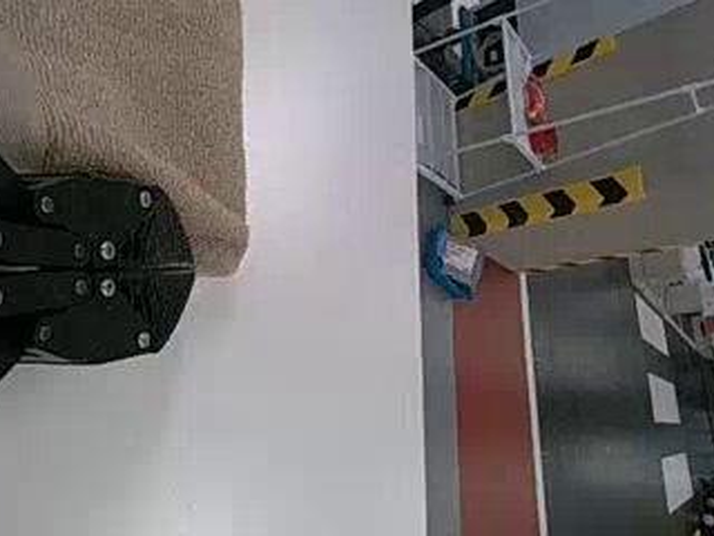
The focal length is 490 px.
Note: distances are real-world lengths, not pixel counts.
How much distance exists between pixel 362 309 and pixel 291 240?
78mm

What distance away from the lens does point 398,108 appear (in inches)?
17.17

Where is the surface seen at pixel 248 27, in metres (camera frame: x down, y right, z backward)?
(-0.152, -0.069, -0.305)

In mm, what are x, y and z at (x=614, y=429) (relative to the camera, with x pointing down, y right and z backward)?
(1354, 2154, -4037)

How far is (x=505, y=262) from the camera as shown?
8.757 ft

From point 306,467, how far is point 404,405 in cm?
10.7

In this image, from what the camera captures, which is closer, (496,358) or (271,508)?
(271,508)

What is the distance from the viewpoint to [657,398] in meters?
5.760

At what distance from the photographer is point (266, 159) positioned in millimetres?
298

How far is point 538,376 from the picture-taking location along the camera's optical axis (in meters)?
2.930

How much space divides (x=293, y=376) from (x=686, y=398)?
8984mm

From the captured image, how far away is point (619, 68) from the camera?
6.514ft

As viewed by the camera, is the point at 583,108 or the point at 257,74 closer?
the point at 257,74

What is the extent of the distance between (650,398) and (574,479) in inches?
120.26

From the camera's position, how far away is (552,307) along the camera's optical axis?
132.83 inches

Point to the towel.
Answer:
(143,101)

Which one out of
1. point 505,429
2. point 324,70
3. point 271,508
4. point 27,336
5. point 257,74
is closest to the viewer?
point 27,336

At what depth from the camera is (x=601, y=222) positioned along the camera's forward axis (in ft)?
6.989
